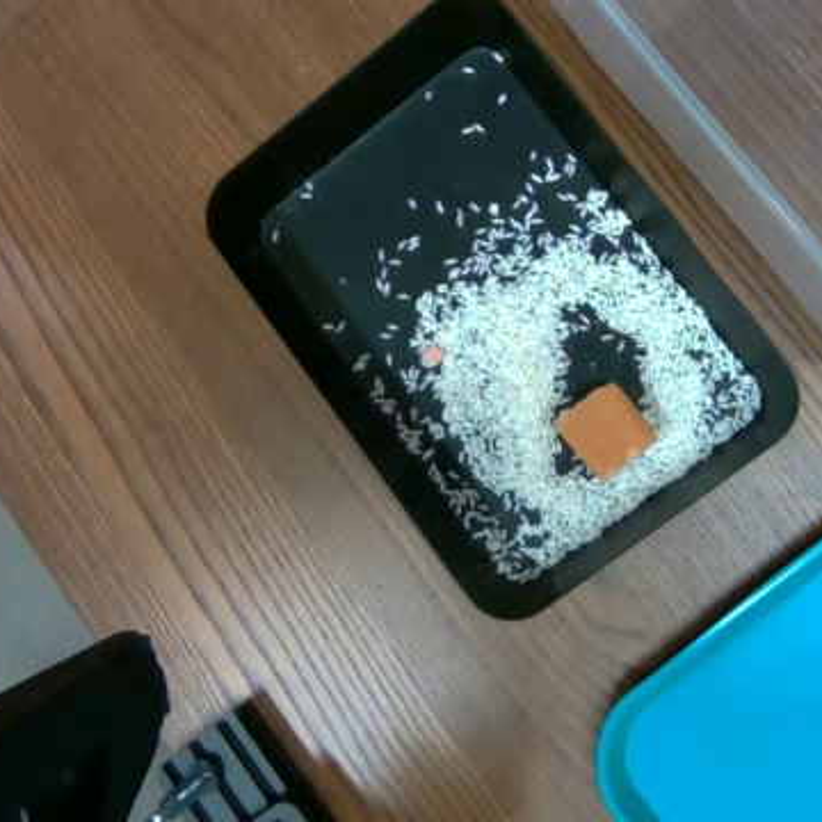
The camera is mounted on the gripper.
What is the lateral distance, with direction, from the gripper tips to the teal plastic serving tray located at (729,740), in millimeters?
Right by 110mm

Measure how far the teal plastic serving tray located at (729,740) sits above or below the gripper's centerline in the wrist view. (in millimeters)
Down by 247mm

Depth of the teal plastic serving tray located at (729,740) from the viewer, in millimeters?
Approx. 381mm

